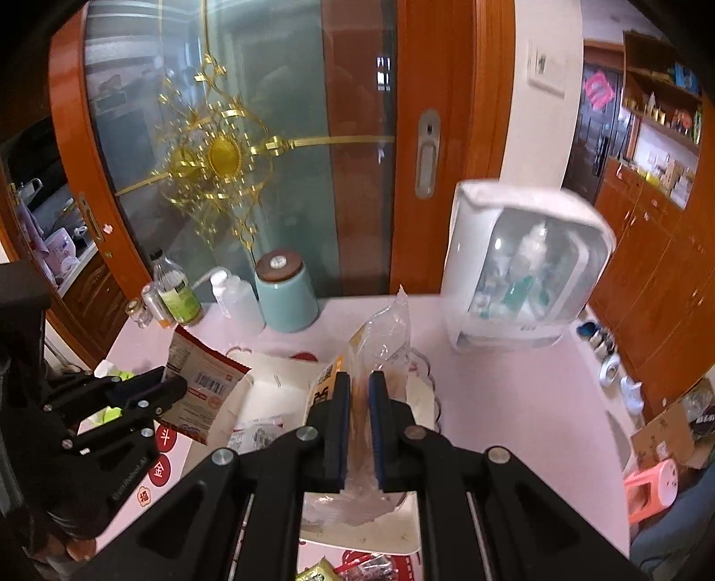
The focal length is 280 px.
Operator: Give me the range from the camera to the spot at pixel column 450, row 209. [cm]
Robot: Depth: 47.2 cm.
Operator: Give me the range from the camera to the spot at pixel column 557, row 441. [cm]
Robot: Depth: 34.3 cm.
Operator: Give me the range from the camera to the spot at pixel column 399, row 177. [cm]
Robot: Depth: 43.6 cm.
